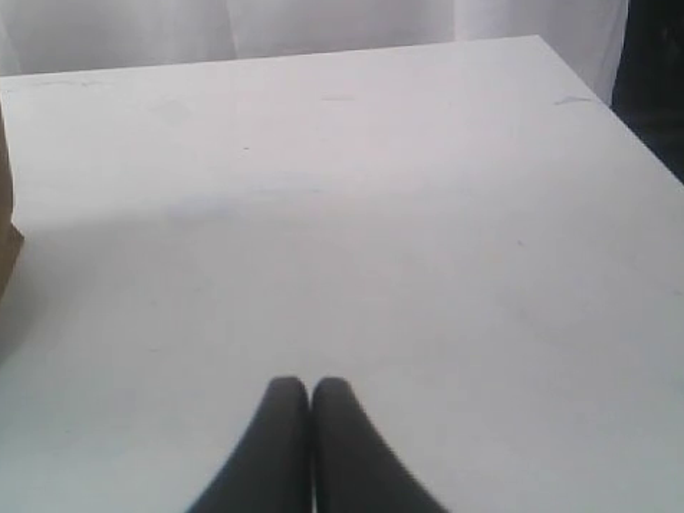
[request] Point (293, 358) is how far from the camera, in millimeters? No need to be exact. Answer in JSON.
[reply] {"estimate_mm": 355}
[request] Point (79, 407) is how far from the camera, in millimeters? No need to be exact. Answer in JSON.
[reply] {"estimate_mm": 329}
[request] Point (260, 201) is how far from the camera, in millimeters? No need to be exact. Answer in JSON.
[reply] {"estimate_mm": 478}
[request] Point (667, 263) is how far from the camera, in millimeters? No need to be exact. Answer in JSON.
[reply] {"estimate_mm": 419}
